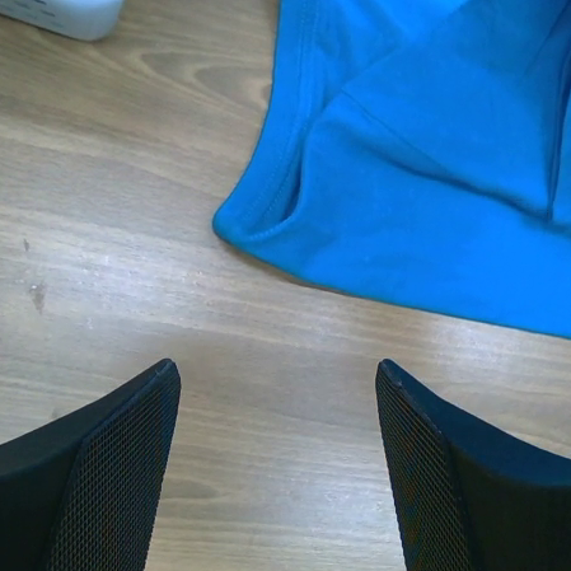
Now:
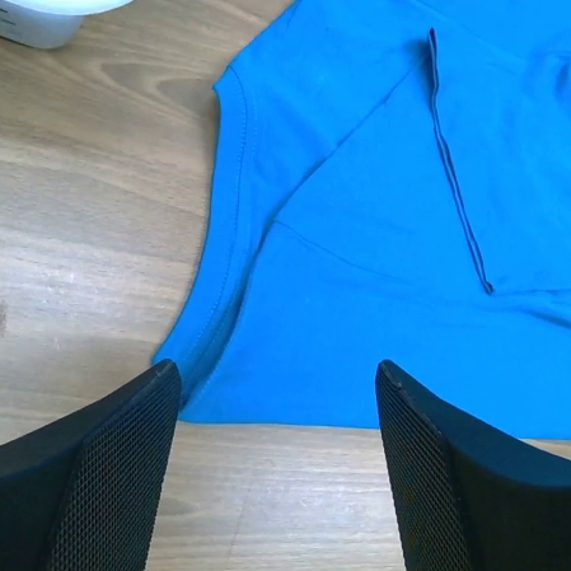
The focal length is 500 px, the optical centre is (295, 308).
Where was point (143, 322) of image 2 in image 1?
[173, 306]
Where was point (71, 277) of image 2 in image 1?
[106, 260]
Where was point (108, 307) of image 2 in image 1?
[140, 290]
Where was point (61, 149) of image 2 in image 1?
[101, 137]
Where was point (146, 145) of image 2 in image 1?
[182, 133]
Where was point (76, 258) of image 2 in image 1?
[112, 242]
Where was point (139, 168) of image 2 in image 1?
[174, 155]
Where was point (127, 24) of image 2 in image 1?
[168, 15]
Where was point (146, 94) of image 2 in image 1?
[184, 83]
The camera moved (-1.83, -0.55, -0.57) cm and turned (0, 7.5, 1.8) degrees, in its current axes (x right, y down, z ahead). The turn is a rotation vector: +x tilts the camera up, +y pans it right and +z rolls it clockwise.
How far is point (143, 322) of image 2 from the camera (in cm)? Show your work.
In image 1: (173, 306)
Lens distortion: small
Corrected for the turn = (173, 306) rotated by (0, -7.5, -1.8) degrees = (101, 311)
Disparity in x = 101 − 143 = -42 px
Pixels from centre = 101 − 295 = -194 px
Depth = (focal length × move right − pixels from centre × move ahead) ÷ disparity = (500 × (-1.83) − (-194) × (-0.57)) ÷ (-42) = (-915 − 110.58) ÷ (-42) = -1025.58 ÷ (-42) = 24.4 cm
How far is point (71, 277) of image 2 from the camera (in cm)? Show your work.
In image 1: (106, 260)
Lens distortion: small
Corrected for the turn = (106, 260) rotated by (0, -7.5, -1.8) degrees = (25, 264)
Disparity in x = 25 − 71 = -46 px
Pixels from centre = 25 − 295 = -270 px
Depth = (focal length × move right − pixels from centre × move ahead) ÷ disparity = (500 × (-1.83) − (-270) × (-0.57)) ÷ (-46) = (-915 − 153.9) ÷ (-46) = -1068.9 ÷ (-46) = 23.2 cm
